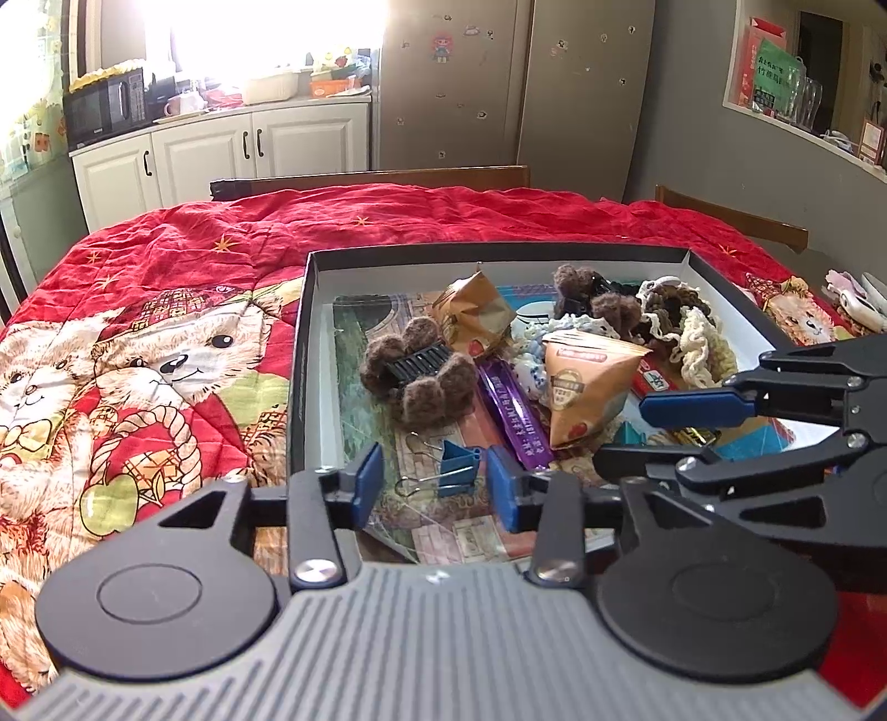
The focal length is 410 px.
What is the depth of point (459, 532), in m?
0.151
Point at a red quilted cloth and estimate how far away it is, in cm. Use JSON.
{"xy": [183, 250], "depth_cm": 31.9}
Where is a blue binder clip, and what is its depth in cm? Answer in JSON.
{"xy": [457, 469], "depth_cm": 15.5}
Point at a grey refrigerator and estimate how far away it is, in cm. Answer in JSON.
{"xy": [515, 84], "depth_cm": 106.4}
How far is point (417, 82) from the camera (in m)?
1.025
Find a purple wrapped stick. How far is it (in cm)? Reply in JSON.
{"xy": [513, 414], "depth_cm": 18.6}
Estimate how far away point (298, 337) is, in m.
0.189
